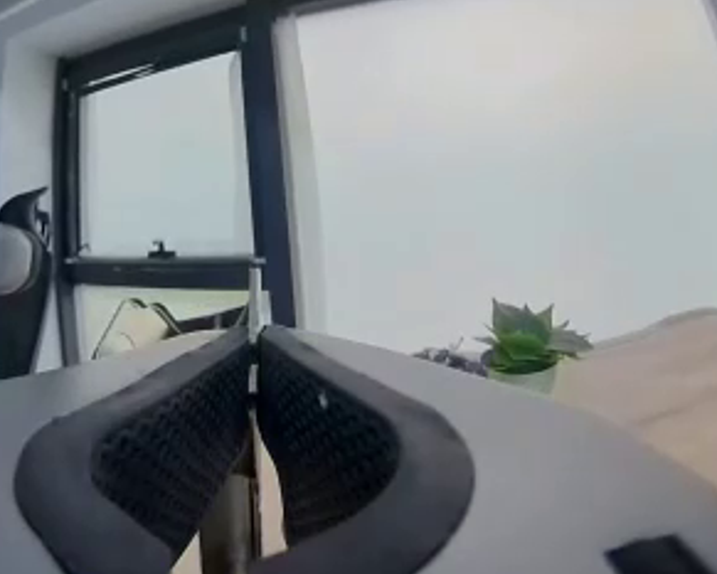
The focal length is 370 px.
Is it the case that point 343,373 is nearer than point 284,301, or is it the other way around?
point 343,373

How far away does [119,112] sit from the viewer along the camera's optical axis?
1070 mm

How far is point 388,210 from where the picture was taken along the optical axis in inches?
44.46

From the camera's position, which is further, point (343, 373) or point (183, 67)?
point (183, 67)

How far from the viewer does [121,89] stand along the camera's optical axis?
1044 millimetres

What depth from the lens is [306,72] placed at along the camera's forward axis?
1041 mm

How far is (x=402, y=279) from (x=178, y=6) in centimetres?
114.1

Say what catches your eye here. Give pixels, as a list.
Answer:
- strip (232,560)

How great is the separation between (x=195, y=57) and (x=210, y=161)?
0.374 meters

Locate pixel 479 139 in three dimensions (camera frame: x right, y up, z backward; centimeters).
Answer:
(37.1, 40.7, -105.3)

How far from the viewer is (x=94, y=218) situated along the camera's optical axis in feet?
3.906

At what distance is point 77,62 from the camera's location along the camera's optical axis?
99.9 cm

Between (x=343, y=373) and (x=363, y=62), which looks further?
(x=363, y=62)

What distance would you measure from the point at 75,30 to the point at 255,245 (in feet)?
3.368

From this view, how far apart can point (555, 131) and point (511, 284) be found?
45.8 cm

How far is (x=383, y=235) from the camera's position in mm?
1148

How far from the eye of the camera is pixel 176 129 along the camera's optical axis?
1076 mm

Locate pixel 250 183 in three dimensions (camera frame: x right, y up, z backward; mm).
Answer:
(-319, 301, -1056)
